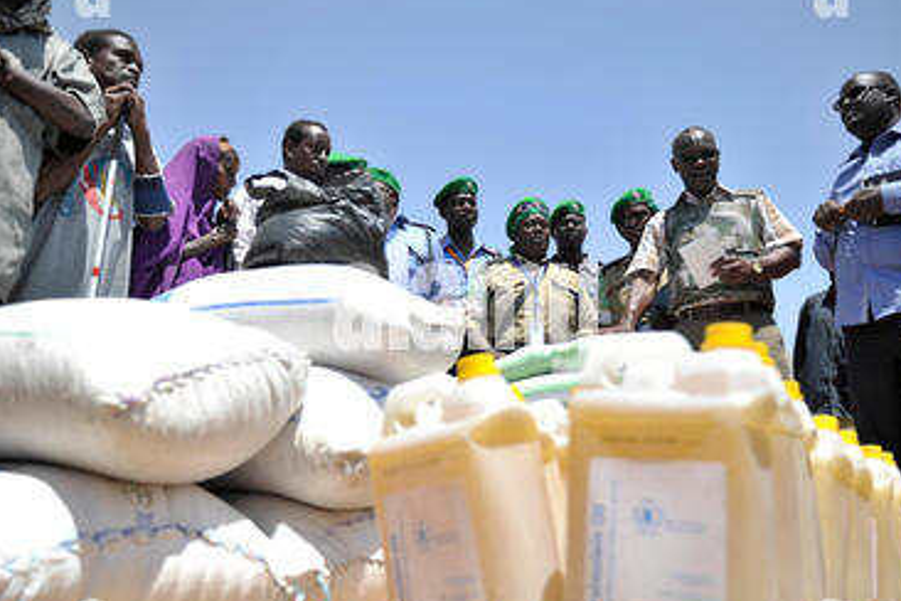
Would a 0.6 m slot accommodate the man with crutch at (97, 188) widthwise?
yep
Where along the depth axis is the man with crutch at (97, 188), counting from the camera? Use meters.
about 3.00 m
